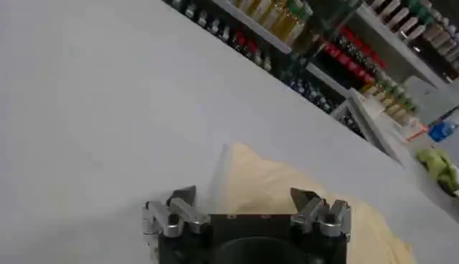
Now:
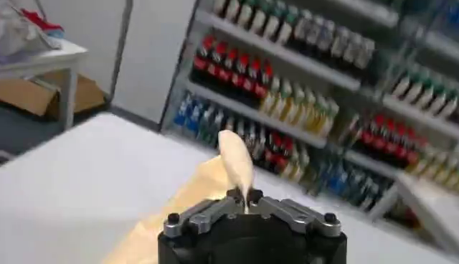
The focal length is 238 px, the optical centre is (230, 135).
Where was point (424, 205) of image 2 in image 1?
[367, 116]
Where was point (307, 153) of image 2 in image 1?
[270, 60]
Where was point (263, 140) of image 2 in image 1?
[226, 36]
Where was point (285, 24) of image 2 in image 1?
out of view
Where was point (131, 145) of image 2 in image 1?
out of view
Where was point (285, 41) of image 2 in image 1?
out of view
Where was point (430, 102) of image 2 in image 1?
[403, 21]
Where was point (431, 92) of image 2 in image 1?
[407, 10]
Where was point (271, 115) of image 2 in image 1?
[239, 4]
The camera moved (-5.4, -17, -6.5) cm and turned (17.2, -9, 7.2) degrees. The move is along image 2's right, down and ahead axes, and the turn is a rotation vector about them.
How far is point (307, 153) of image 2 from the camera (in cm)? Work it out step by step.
In image 1: (270, 60)
Lens distortion: small
With the camera's turn undone = (270, 60) rotated by (-17.2, 9, -7.2) degrees = (302, 126)
Shift in y = 126 - 153 = -27 px
Pixels from centre = 126 - 135 = -9 px
Depth = (focal length × move down - pixels from centre × move ahead) / shift = (238 × (-17) - (-9) × (-6.5)) / (-27) = (-4046 - 58.5) / (-27) = -4104.5 / (-27) = 152.0 cm
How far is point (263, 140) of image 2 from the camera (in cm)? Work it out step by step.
In image 1: (226, 36)
Lens distortion: small
With the camera's turn undone = (226, 36) rotated by (-17.2, 9, -7.2) degrees = (255, 111)
Shift in y = 111 - 140 = -29 px
Pixels from centre = 111 - 135 = -24 px
Depth = (focal length × move down - pixels from centre × move ahead) / shift = (238 × (-17) - (-24) × (-6.5)) / (-29) = (-4046 - 156) / (-29) = -4202 / (-29) = 144.9 cm
